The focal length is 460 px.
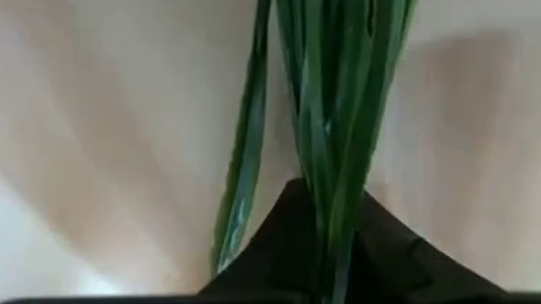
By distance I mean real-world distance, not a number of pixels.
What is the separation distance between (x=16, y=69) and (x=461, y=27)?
8.7 cm

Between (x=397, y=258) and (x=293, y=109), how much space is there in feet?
0.125

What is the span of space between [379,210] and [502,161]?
0.052 m

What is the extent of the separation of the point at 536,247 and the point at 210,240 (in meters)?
0.108

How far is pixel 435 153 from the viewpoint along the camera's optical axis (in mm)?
113

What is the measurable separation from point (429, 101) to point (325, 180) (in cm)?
3.0

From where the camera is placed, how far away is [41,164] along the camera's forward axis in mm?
108

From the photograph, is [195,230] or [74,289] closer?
[195,230]

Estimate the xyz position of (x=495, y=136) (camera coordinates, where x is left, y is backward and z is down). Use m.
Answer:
(-0.055, -0.110, -0.004)

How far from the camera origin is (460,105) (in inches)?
3.99

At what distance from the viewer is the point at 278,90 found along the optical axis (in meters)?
0.091

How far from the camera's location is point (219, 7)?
8.0 cm

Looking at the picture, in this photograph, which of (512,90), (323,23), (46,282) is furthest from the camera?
(46,282)

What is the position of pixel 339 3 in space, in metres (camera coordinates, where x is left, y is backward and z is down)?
(-0.012, -0.075, -0.025)

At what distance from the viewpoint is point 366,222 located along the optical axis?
8.0cm

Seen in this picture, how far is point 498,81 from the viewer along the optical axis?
9.7 centimetres

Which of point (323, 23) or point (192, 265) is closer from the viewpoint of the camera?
point (323, 23)

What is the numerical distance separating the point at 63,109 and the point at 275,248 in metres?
0.056

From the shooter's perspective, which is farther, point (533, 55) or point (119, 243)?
point (119, 243)

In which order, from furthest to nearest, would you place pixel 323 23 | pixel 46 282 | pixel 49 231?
pixel 46 282 > pixel 49 231 > pixel 323 23

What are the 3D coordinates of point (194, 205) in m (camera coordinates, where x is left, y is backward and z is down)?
(0.020, -0.123, 0.014)

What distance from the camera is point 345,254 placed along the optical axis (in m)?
0.083

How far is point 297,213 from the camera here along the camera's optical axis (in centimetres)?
8.5
